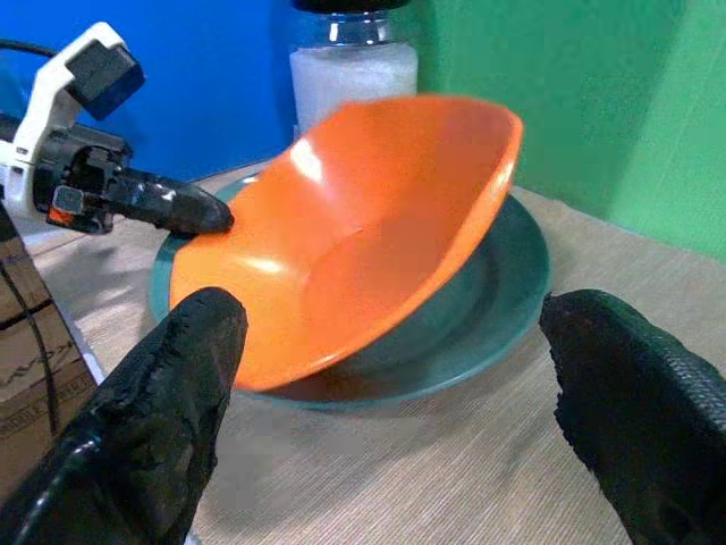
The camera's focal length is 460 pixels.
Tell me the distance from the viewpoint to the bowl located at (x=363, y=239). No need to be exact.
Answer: 0.30 meters
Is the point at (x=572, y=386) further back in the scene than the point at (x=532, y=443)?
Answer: nope
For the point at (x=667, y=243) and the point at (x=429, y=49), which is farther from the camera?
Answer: the point at (x=429, y=49)
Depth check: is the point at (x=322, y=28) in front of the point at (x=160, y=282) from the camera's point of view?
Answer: nope
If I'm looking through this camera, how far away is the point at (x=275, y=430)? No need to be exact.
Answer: 0.22 meters
